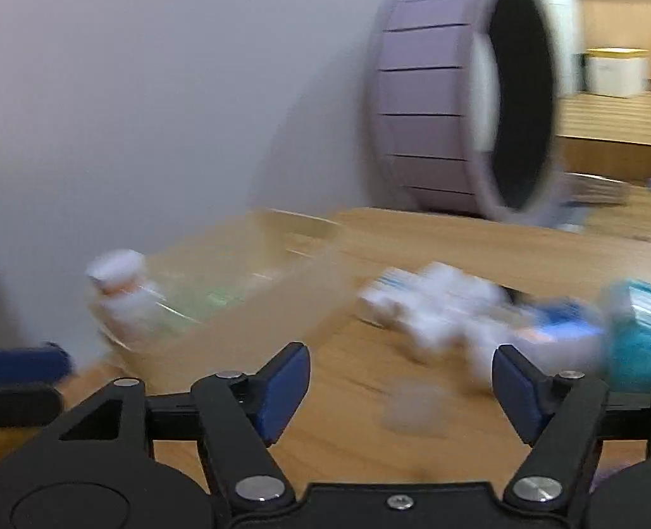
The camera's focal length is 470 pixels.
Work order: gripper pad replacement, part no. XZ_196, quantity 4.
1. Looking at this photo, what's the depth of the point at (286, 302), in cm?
About 33.5 centimeters
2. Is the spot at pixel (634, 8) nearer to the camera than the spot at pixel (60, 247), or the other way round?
The spot at pixel (60, 247)
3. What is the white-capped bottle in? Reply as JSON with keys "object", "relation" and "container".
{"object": "white-capped bottle", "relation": "in", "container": "pale open box"}
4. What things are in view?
A black gripper, a wooden table, a pale open box holding a white-capped bottle, crumpled white items, a teal item and a large round object with a dark centre.
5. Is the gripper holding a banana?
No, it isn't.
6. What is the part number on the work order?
XZ_196
